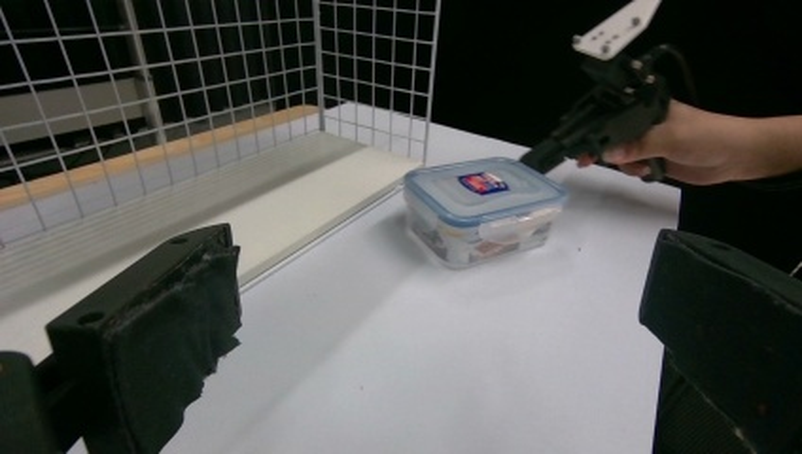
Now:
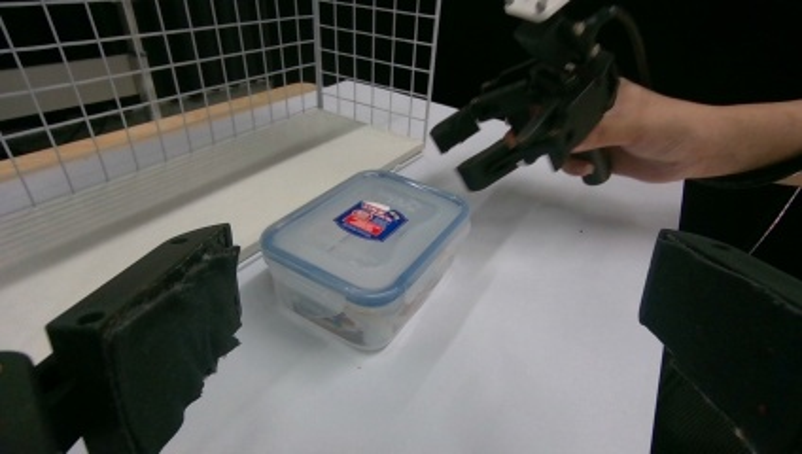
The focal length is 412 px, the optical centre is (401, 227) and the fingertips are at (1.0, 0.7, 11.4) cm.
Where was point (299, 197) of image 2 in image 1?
[301, 219]
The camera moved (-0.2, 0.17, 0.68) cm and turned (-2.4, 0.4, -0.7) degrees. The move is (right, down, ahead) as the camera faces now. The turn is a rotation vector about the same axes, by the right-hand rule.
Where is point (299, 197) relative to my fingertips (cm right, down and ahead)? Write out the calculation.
Match in image 1: (301, 219)
Lens distortion: small
With the camera's turn undone = (301, 219) rotated by (2.4, -0.4, 0.7) degrees = (298, 200)
Disparity in y = 200 − 197 = 3 px, too small to triangulate
Estimated depth ≈ 34.3 cm
Right of the camera = (x − centre x) × depth / focal length = (299 − 401) × 34.3 / 412 = -8.5 cm
Down from the camera = (y − centre y) × depth / focal length = (197 − 227) × 34.3 / 412 = -2.5 cm
Offset = (right, down, depth) − fingertips = (-8.5, -2.5, 34.3) − (1.0, 0.7, 11.4) = (-9.5, -3.2, 22.9) cm
Between the fingers? no
